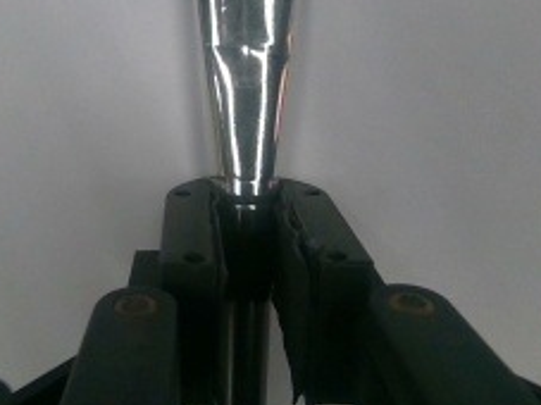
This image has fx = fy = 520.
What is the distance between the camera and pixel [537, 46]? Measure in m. Approximately 0.111 meters.
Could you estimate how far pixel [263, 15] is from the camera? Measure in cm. Close to 7.8 centimeters.
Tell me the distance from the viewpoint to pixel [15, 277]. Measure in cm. Maybe 10.7 centimeters.
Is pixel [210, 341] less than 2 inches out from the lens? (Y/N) N
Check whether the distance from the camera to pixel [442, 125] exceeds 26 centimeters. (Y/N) N
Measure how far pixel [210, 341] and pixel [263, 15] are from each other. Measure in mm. 48 millimeters
